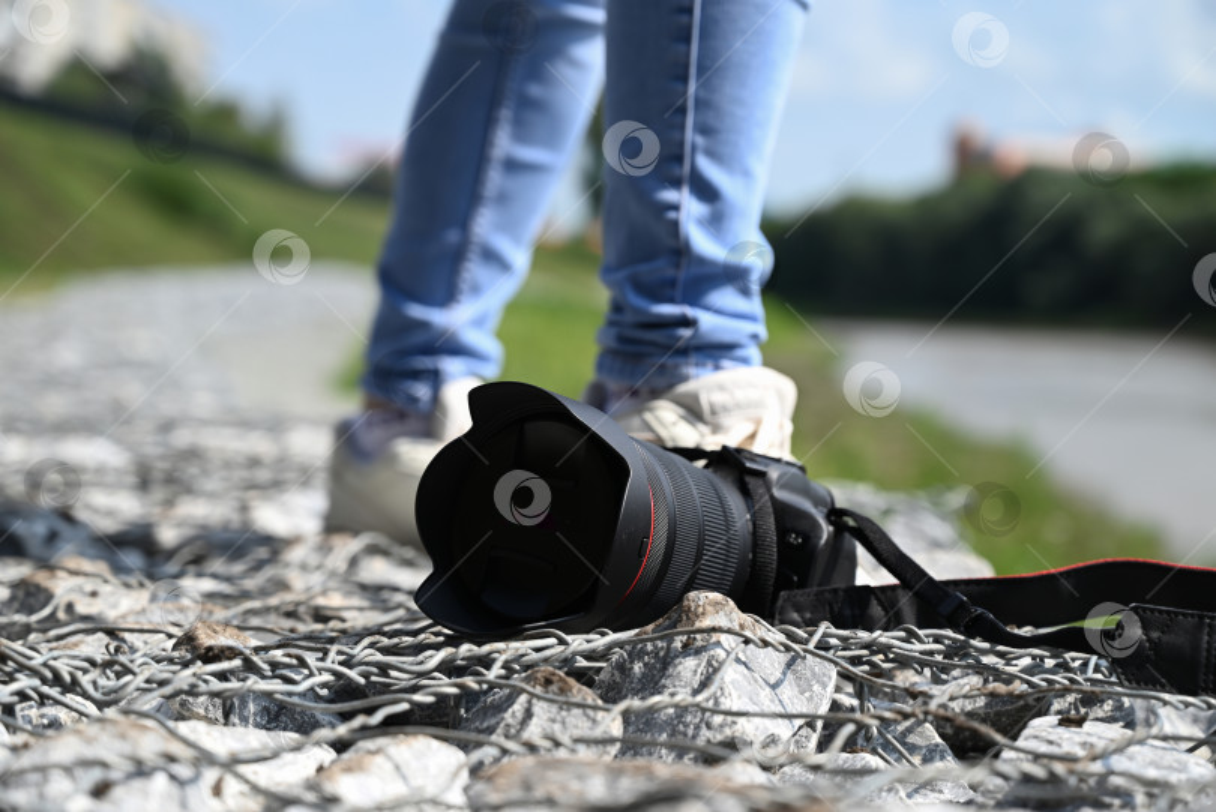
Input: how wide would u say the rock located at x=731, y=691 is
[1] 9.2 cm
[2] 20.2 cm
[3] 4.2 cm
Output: [1] 9.2 cm
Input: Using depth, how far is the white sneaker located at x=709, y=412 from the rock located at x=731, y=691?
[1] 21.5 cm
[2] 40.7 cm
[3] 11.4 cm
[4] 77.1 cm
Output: [1] 21.5 cm
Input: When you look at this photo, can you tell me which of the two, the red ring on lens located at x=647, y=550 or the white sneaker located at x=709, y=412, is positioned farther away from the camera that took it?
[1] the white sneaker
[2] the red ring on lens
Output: [1] the white sneaker
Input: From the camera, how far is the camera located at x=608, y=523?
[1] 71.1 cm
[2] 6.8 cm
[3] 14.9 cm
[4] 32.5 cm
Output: [1] 71.1 cm
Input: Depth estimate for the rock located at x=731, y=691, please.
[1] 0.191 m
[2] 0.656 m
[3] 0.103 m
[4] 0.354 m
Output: [2] 0.656 m
